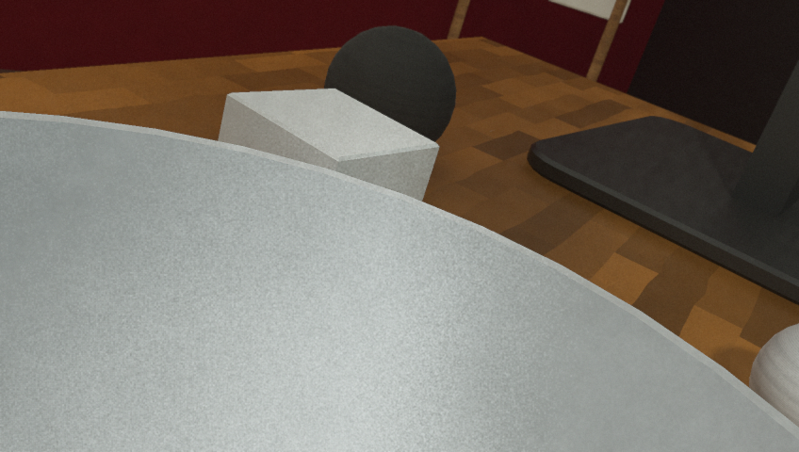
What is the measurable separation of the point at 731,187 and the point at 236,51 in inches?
101.78

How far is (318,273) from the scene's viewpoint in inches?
6.11

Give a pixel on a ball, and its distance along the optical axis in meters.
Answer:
(397,77), 0.314 meters

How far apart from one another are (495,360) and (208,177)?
0.06 meters

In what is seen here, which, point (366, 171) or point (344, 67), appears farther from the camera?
point (344, 67)

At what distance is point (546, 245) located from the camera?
1.036 ft

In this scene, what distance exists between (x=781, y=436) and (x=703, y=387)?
0.045 feet

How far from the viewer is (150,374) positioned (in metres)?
0.15

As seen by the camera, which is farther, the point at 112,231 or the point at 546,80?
the point at 546,80

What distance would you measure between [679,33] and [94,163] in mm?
4034

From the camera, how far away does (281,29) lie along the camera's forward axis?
2883 millimetres

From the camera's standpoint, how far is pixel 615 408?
0.14 m

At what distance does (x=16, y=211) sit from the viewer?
0.14 meters

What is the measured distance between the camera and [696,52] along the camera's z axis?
147.40 inches

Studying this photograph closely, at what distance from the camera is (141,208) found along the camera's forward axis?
14.9 cm

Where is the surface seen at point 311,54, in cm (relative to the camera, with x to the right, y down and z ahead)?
(-5.3, -10.4, 48.2)

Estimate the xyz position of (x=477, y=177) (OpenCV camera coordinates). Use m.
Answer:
(0.036, -0.022, 0.365)

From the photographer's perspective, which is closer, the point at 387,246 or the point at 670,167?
the point at 387,246
